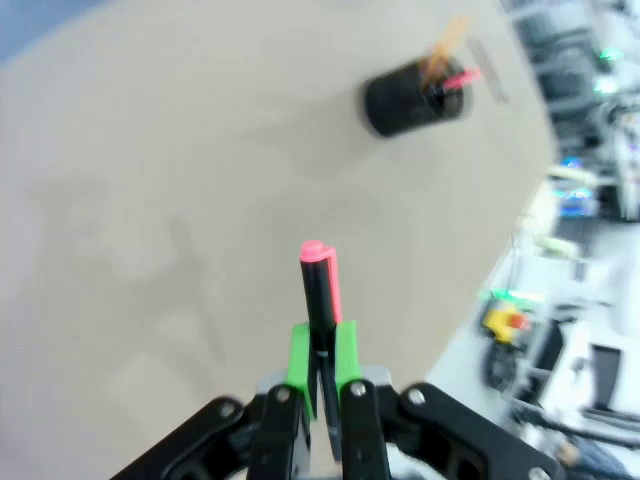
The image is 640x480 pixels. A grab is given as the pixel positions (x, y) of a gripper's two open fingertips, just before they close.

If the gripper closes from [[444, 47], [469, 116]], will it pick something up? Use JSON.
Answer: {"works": false, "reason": "slips"}

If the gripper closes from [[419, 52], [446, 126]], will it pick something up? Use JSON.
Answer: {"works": true}

